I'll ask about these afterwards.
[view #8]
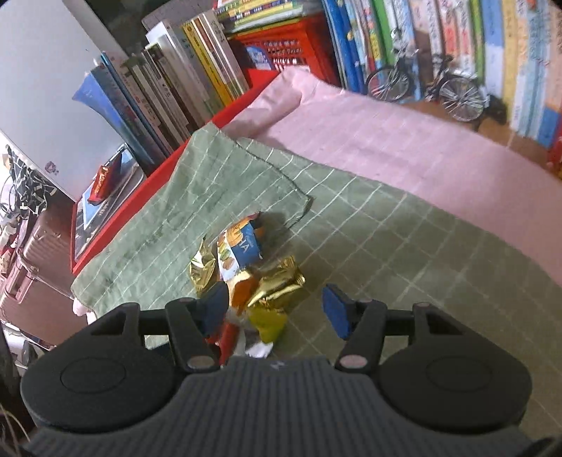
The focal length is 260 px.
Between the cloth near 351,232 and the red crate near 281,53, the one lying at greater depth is the red crate.
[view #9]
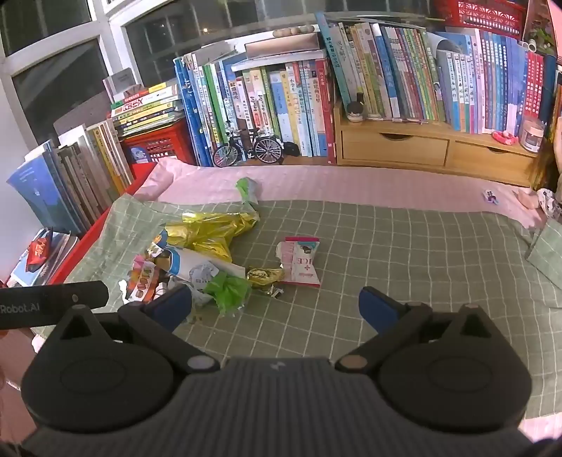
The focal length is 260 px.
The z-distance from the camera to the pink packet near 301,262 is 0.343 m.
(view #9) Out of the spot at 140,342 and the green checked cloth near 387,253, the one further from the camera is the green checked cloth near 387,253.
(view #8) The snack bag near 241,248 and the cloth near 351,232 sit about 0.106 m from each other.
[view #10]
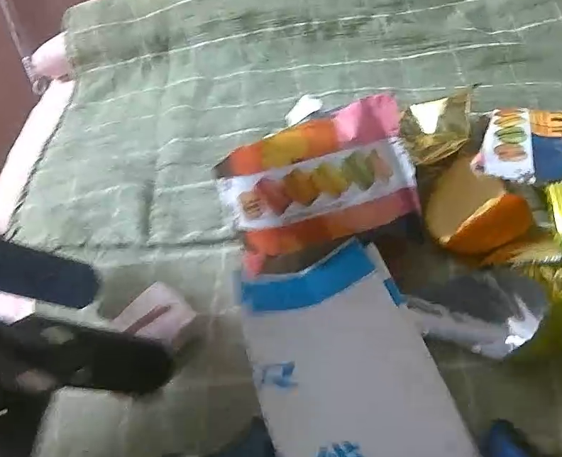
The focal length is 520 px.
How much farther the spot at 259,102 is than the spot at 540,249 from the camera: 0.117 m.
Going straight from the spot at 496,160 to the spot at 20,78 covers 0.719 m.
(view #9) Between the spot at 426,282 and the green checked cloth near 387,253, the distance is 0.076 m.
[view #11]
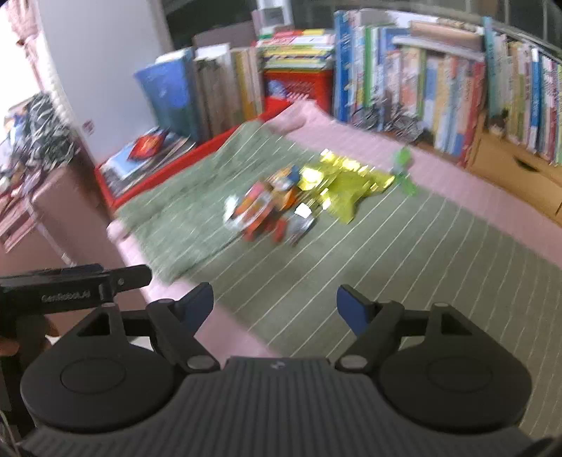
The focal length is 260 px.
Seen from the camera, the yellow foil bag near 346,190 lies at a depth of 0.386 m.
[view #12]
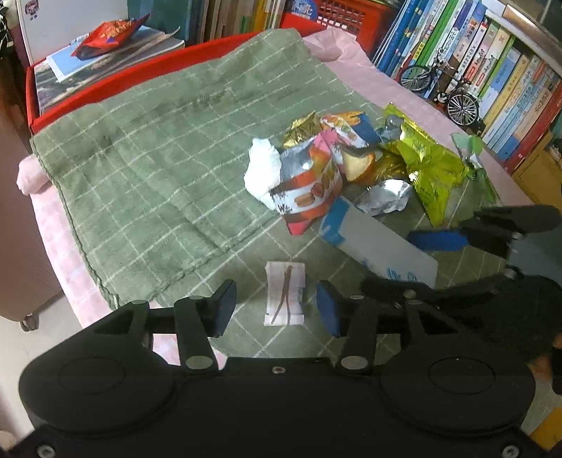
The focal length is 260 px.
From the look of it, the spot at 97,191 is 0.194 m from the camera.
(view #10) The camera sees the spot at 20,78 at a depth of 0.694 m.
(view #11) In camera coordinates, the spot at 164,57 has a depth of 0.530 m.
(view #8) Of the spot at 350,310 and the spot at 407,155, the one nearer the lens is the spot at 350,310.
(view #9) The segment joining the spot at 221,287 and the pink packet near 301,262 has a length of 0.109 m.
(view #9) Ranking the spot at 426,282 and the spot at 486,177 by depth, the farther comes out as the spot at 486,177.
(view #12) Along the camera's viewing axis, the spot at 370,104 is 0.337 m out.
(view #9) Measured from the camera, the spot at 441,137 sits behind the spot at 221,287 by 0.134 m.
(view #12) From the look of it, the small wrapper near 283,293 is 0.182 m from the camera.
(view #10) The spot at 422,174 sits 0.211 m from the camera.
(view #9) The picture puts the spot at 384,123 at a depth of 0.492 m.
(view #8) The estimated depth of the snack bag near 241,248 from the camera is 0.247 m.
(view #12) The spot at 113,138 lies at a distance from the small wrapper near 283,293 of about 0.214 m.
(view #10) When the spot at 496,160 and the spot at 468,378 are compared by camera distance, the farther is the spot at 496,160.
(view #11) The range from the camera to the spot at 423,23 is 0.361 m.
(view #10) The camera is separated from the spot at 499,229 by 0.176 m.
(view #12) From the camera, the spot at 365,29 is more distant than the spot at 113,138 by 0.168 m.
